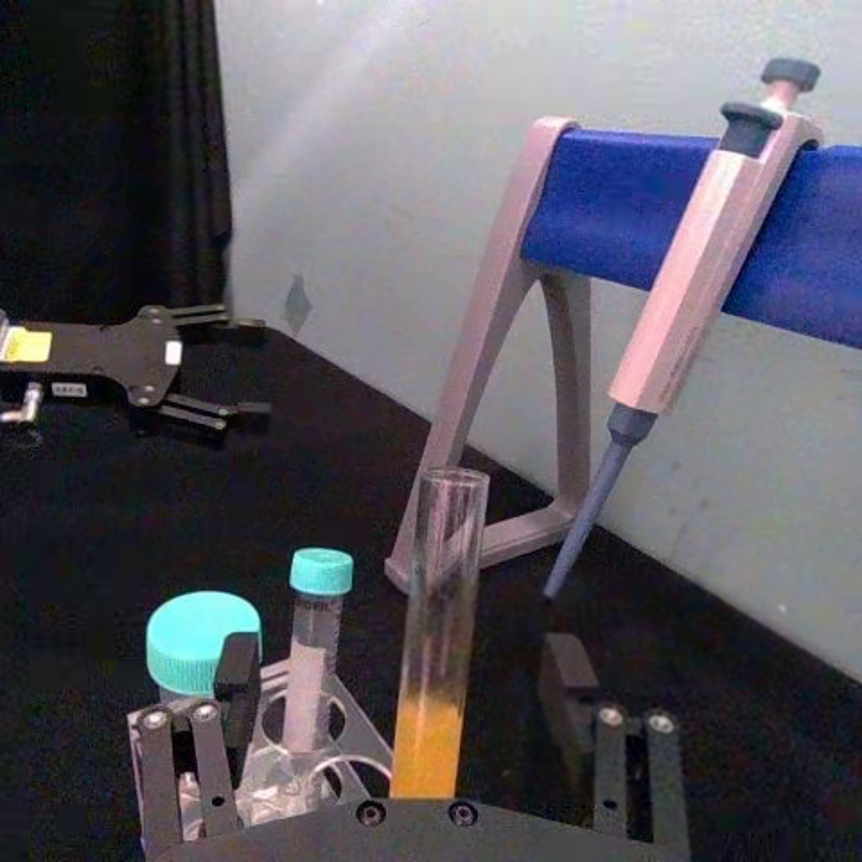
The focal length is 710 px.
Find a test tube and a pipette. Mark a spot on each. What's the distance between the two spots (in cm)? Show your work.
Test tube: at (320, 573), depth: about 24.0 cm
Pipette: at (746, 169), depth: about 25.2 cm
Gap across the image: about 20.8 cm
Depth gap = 25.2 - 24.0 = 1.2 cm
Total distance = sqrt(gap across the image^2 + depth gap^2) = sqrt(20.8^2 + 1.2^2) = 20.8 cm
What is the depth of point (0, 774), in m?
0.29
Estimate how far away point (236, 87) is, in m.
0.90
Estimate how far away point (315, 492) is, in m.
0.54
